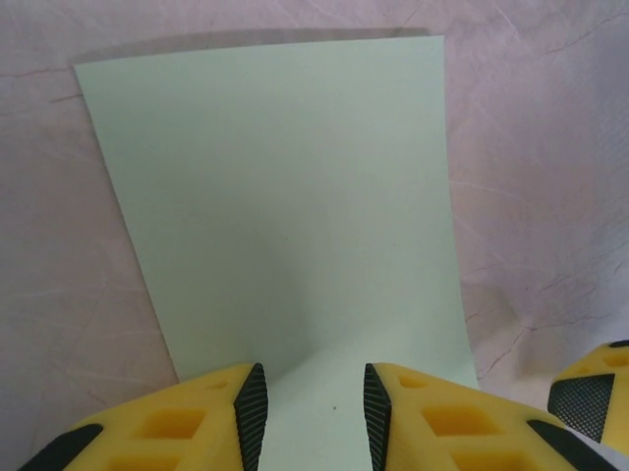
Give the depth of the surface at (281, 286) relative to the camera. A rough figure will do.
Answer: Somewhere near 0.09 m.
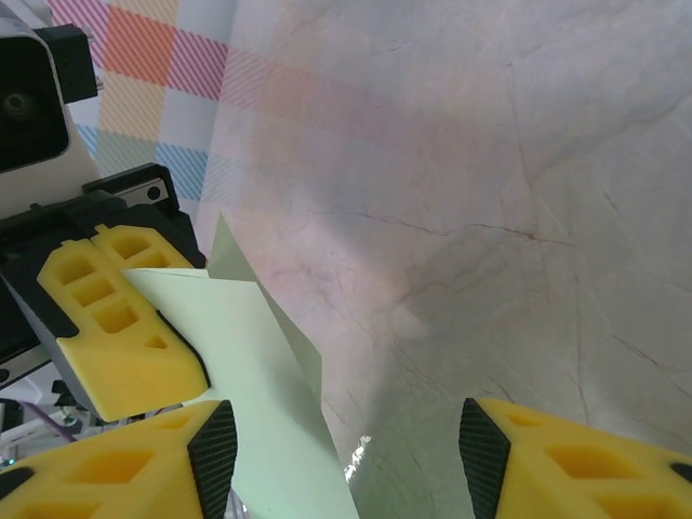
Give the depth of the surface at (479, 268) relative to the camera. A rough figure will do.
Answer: Somewhere near 0.14 m.
